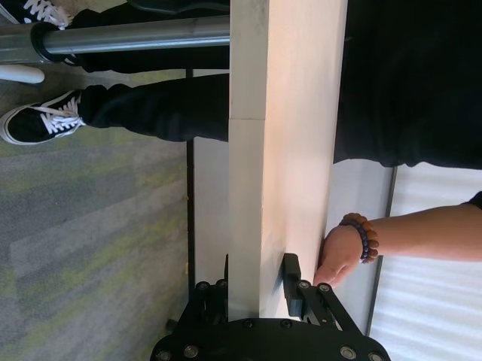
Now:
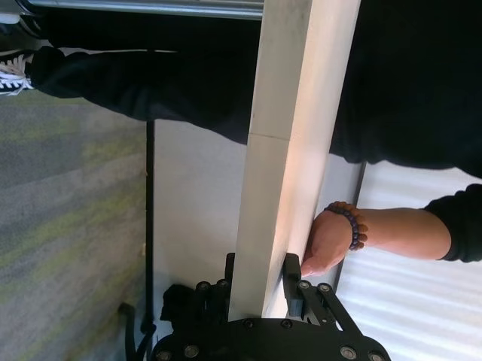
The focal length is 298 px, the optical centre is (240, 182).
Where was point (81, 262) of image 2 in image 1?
[135, 281]
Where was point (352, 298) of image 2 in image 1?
[390, 312]
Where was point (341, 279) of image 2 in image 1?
[378, 293]
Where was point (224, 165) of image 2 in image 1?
hidden
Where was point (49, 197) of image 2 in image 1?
[110, 223]
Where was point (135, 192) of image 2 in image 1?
[178, 215]
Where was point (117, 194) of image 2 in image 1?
[164, 218]
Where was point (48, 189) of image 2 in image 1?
[110, 215]
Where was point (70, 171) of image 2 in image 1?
[126, 199]
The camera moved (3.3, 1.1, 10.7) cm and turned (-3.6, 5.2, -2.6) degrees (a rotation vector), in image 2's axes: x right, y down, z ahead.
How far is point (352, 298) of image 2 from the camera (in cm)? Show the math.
Match in image 1: (390, 312)
Lens distortion: small
Without the rotation = (390, 312) rotated by (3.6, -5.2, 2.6) degrees = (349, 291)
Disparity in y = 291 - 298 = -7 px, too small to triangulate
Depth ~ 139.6 cm
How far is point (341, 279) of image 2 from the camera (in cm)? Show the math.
Match in image 1: (378, 293)
Lens distortion: small
Without the rotation = (378, 293) rotated by (3.6, -5.2, 2.6) degrees = (340, 274)
Disparity in y = 274 - 279 = -5 px, too small to triangulate
Depth ~ 137.8 cm
